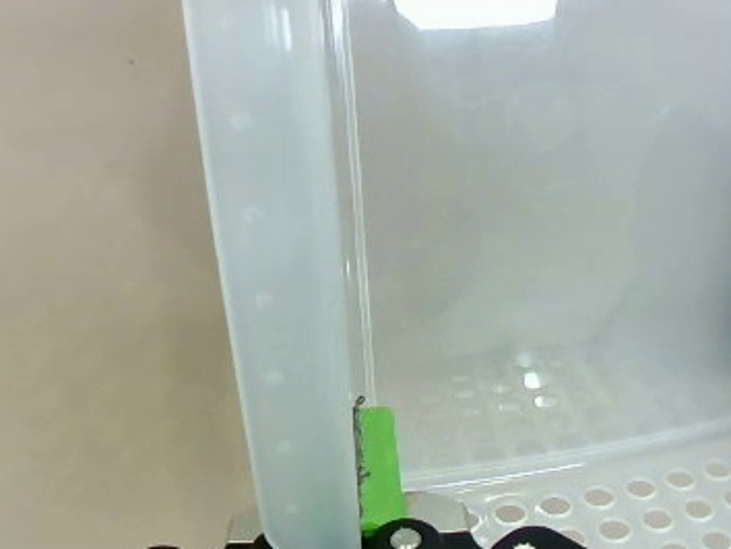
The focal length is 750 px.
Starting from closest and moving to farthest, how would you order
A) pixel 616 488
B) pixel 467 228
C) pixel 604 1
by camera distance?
pixel 604 1 → pixel 467 228 → pixel 616 488

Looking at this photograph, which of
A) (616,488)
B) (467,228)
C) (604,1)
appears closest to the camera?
(604,1)

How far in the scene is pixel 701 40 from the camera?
6.37 inches

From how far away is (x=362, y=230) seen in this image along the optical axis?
179 millimetres

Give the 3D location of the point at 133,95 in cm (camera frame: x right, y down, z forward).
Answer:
(-5.5, -4.2, 16.9)

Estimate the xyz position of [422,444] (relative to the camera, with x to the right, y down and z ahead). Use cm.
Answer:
(1.6, 4.8, 20.8)

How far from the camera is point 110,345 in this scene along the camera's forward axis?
0.642ft

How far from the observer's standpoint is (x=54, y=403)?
20.3cm

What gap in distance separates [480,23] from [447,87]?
0.016 m

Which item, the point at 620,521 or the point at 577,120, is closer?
the point at 577,120

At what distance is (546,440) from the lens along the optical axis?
8.23 inches

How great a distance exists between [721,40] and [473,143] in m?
0.068

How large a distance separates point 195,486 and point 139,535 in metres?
0.030

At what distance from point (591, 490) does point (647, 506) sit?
0.057ft

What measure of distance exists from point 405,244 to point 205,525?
11.1 cm

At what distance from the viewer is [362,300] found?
187 mm

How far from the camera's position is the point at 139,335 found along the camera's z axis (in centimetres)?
19.4

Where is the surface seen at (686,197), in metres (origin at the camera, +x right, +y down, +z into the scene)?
(0.083, -0.019, 0.180)

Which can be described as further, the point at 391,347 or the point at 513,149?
the point at 391,347

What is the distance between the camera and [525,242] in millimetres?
181

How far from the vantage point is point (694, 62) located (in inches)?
6.47

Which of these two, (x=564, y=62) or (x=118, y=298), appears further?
(x=118, y=298)

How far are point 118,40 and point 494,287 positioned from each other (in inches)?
4.32
